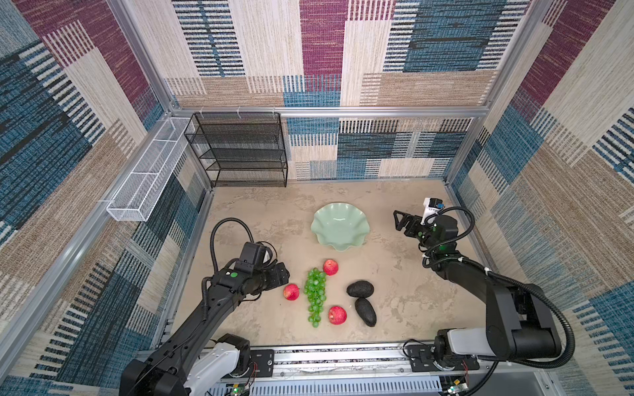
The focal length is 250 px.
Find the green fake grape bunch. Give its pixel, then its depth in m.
(315, 287), 0.851 m
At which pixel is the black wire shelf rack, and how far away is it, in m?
(235, 149), 1.129 m
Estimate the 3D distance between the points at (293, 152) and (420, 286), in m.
0.763
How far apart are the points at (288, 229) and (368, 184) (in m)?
0.463
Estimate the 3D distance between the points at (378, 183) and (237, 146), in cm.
68.3
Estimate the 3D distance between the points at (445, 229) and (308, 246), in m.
0.523
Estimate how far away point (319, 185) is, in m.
1.228
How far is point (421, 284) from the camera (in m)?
0.905
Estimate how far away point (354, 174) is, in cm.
125.8
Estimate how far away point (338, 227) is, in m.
1.047
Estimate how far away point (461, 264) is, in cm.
61.7
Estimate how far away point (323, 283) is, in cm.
87.6
